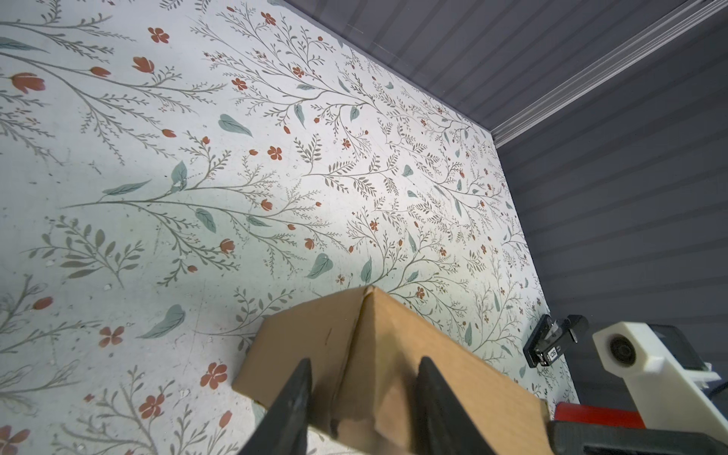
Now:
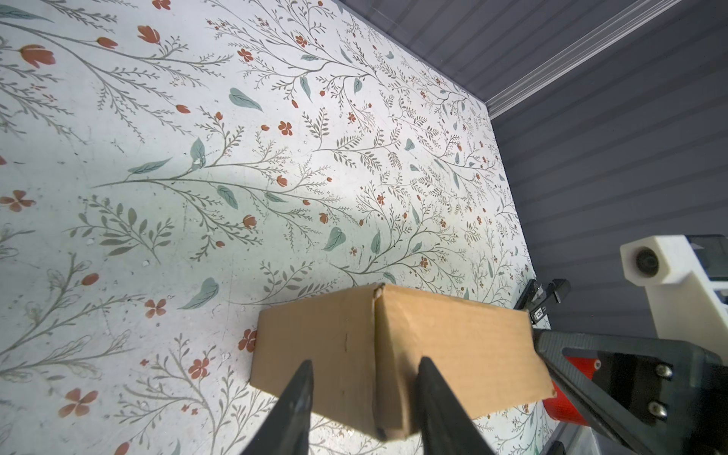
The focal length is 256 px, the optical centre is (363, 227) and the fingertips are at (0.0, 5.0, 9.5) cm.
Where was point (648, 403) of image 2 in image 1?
out of view
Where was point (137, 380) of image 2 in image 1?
[77, 418]
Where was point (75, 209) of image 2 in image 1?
[39, 230]
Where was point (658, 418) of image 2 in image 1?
out of view
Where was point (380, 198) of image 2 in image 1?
[373, 224]
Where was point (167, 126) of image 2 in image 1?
[150, 149]
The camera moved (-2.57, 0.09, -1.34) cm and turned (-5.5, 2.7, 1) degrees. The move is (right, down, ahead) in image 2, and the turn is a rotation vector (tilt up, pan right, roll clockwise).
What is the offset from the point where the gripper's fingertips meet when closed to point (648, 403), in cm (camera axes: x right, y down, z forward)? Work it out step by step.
Match in image 1: out of view, so can't triangulate
Estimated depth ≈ 14.8 cm
Right of the camera ≈ 16.6 cm
Down from the camera ≈ 9.6 cm
From the fingertips = (right, down, depth) - fingertips = (16.6, 9.6, 14.8) - (0.0, 5.0, 9.5) = (16.6, 4.6, 5.3) cm
Is that point where the fingertips would close? no
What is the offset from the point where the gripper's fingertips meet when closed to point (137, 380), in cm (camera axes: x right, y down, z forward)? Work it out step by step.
Match in image 1: (77, 418)
Lens distortion: small
Corrected for the turn = (77, 418) rotated by (5.5, -2.7, -1) degrees = (72, 396)
Shift in x = 72 - 137 = -65 px
Pixels from centre = 72 - 363 = -291 px
Depth = (focal length × move right - pixels from centre × move ahead) / shift = (256 × (-2.57) - (-291) × (-1.34)) / (-65) = (-657.92 - 389.94) / (-65) = -1047.86 / (-65) = 16.1 cm
Right of the camera ≈ -14.3 cm
Down from the camera ≈ 9.0 cm
From the fingertips = (right, down, depth) - fingertips = (-14.3, 9.0, 16.1) - (0.0, 5.0, 9.5) = (-14.3, 4.0, 6.6) cm
Is that point where the fingertips would close? no
